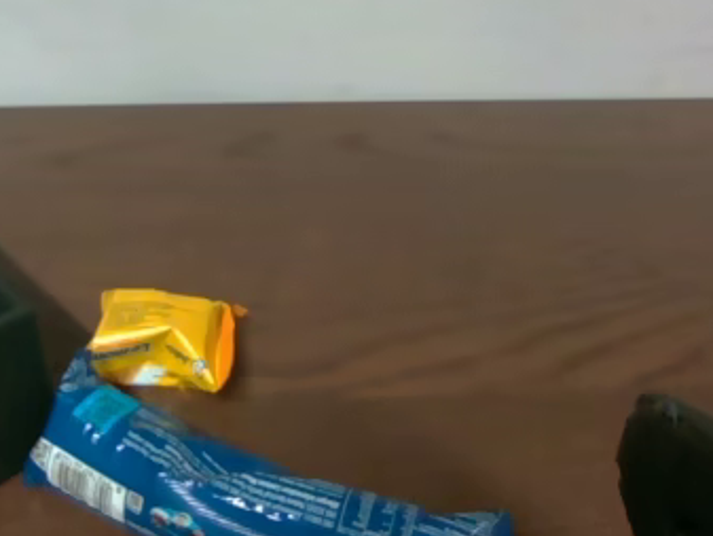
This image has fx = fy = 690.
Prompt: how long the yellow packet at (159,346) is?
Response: Approximately 0.061 m.

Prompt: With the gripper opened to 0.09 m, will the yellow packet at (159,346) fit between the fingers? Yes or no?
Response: Yes.

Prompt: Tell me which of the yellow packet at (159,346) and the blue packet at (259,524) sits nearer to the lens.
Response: The blue packet.

